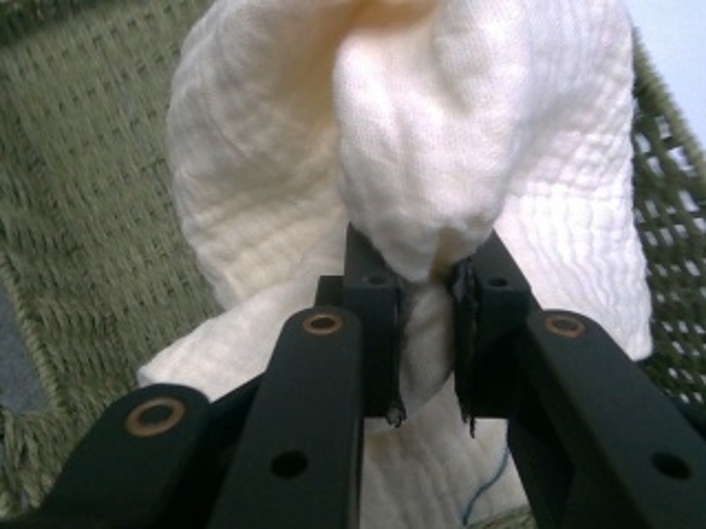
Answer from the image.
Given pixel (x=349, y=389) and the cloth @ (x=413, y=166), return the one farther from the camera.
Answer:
I'd go with the cloth @ (x=413, y=166).
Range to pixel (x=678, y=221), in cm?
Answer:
Roughly 17.9 cm from the viewpoint.
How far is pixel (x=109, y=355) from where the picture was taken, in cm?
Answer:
About 25.9 cm from the camera.
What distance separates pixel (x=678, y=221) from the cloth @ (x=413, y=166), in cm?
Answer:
Looks like 15.1 cm.
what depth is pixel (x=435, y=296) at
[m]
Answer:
Roughly 0.098 m from the viewpoint.
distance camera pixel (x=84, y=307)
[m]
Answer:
The depth is 0.257 m.
